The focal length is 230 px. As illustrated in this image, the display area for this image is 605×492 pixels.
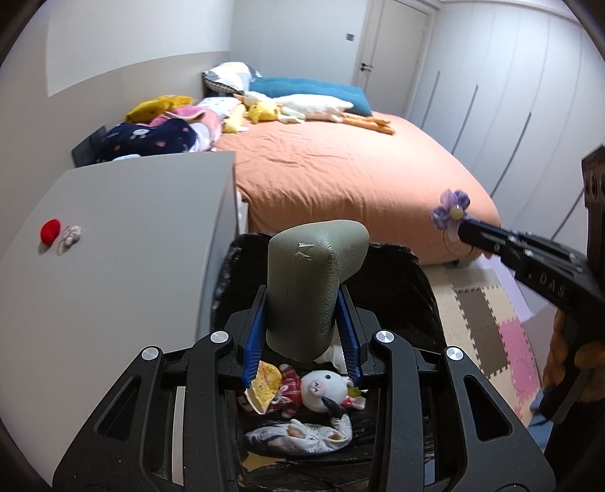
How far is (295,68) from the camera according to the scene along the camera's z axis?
2.23 meters

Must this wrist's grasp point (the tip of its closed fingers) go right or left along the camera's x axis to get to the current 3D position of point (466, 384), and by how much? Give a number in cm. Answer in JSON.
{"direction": "right", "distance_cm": 5.5}

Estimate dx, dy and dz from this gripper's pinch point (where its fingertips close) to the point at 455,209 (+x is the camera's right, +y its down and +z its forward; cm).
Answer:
(11.9, -6.0, 2.5)

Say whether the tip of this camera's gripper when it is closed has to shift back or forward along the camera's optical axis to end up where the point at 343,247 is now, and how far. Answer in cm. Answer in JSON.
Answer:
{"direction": "back", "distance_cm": 2.4}

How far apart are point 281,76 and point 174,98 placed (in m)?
2.17

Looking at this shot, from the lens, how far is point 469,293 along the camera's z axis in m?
1.18

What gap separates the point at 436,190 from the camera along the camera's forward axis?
102.7 cm

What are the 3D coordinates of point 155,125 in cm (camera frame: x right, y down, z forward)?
(-46.8, -36.5, 56.0)

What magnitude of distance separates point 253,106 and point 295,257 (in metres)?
1.52

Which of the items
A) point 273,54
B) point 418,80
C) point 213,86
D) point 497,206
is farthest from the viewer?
point 418,80

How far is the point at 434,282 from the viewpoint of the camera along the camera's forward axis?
3.951ft

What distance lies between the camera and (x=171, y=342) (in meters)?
0.17

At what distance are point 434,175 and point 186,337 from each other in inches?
53.18

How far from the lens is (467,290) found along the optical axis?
119.1 cm

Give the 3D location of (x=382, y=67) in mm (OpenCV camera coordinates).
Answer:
(1021, -2253, 2286)

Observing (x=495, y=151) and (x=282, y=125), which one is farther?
(x=495, y=151)

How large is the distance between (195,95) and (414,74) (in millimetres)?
2822

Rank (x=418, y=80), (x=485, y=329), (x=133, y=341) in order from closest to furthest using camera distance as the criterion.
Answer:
(x=133, y=341) < (x=485, y=329) < (x=418, y=80)

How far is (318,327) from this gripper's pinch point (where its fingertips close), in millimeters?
31

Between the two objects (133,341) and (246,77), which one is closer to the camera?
(133,341)

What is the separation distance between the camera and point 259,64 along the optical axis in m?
2.12

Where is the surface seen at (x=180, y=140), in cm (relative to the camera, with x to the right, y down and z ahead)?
(-32.3, -26.6, 51.0)

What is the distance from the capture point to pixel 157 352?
64 mm

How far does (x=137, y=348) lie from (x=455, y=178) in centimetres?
154.0

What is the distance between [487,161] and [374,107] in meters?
1.74

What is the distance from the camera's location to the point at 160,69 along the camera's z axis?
0.70 metres

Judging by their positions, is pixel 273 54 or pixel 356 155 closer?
pixel 356 155
